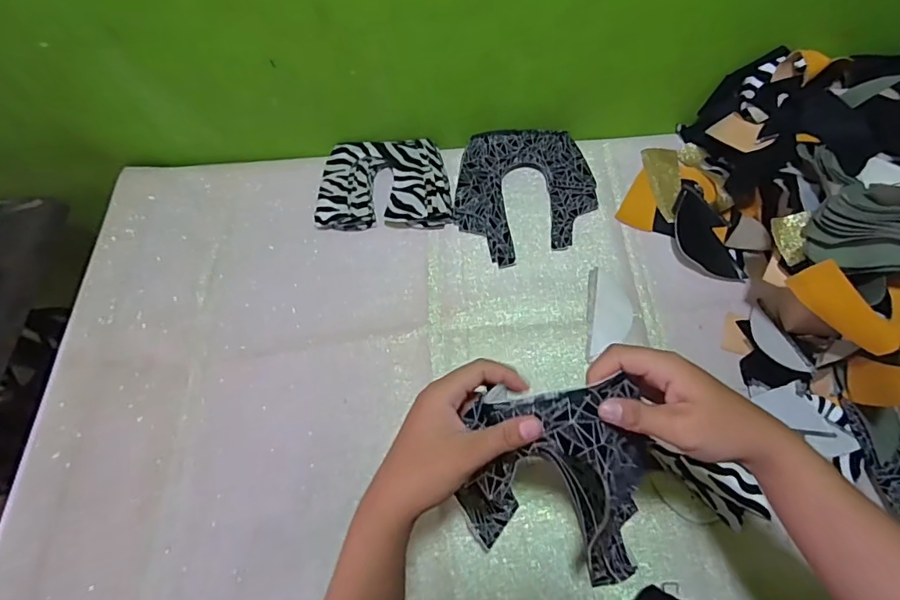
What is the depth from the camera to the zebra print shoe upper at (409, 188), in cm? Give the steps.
Opposite edges: (317, 193), (450, 188)
Actual span parallel to the image plane ~ 18.2 cm
Apparent span = sqrt((450 - 317)**2 + (193 - 188)**2) = 133 px
Focal length ~ 510 px
Distance = focal length * actual span / apparent span = 510 * 18.2 / 133 = 69.8 cm
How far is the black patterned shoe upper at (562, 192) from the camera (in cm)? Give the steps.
Opposite edges: (454, 198), (597, 198)
Actual span parallel to the image plane ~ 19.5 cm
Apparent span = 597 - 454 = 143 px
Distance = focal length * actual span / apparent span = 510 * 19.5 / 143 = 69.5 cm
